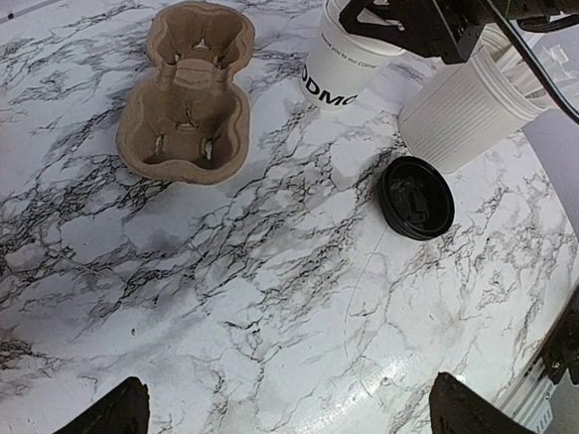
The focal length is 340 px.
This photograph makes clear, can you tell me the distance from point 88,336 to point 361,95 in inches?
15.00

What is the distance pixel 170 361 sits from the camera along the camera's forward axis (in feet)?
0.766

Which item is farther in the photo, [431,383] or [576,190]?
[576,190]

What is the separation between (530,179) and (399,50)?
37.2 centimetres

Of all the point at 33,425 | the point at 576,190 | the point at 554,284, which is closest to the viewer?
the point at 33,425

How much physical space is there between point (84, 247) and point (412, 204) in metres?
0.315

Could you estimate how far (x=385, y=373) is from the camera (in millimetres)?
279

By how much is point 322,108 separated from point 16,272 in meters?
0.343

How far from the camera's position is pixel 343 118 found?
361 millimetres

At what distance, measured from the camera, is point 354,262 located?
12.09 inches

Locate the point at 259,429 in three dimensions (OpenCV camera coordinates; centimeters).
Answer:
(-2.4, 17.2, 23.3)

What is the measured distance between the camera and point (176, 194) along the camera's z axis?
0.915ft

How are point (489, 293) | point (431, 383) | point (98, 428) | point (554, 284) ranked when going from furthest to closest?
1. point (554, 284)
2. point (489, 293)
3. point (431, 383)
4. point (98, 428)

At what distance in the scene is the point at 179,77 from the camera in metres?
0.263

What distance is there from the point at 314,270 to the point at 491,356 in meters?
0.245

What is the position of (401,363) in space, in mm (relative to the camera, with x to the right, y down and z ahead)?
(108, 139, 287)

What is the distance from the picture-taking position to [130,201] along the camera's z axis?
0.265m

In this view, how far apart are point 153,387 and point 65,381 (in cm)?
7.4

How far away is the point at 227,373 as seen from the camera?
243 mm

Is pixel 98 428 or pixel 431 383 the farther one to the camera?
pixel 431 383

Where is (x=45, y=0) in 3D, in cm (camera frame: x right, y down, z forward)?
(-33.5, -30.2, 31.1)

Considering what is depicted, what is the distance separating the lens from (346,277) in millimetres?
299

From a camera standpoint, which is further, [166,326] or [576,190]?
[576,190]
